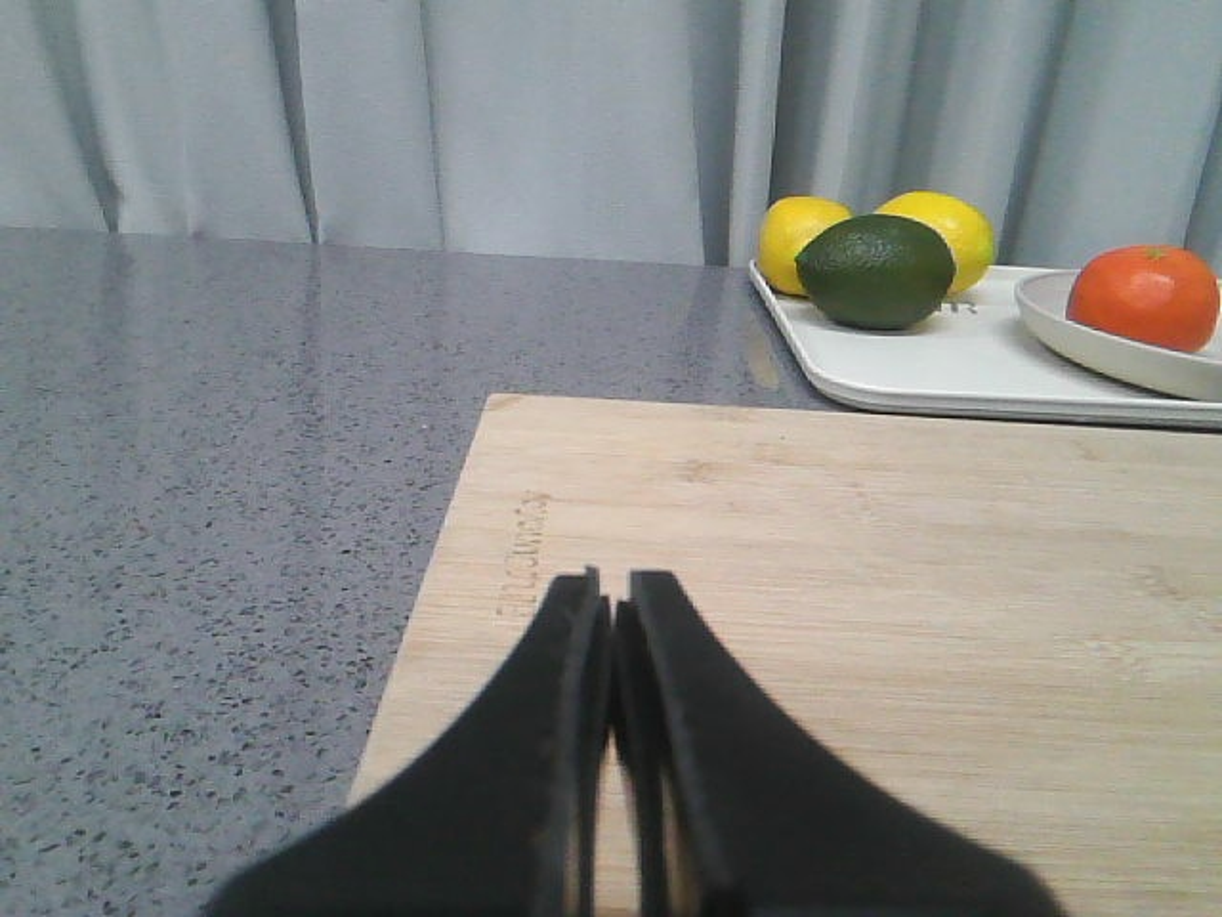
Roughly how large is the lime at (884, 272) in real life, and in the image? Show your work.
Real span ≈ 8.4 cm
Edges: (799, 272), (953, 272)
Span in the image = 953 − 799 = 154 px
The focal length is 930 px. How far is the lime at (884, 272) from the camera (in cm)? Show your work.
Depth = focal length × real span / span in the image = 930 × 8.4 / 154 = 50.7 cm
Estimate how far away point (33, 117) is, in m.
0.639
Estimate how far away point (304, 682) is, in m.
0.238
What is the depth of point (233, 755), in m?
0.214
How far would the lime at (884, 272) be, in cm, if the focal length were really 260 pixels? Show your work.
Depth = focal length × real span / span in the image = 260 × 8.4 / 154 = 14.2 cm
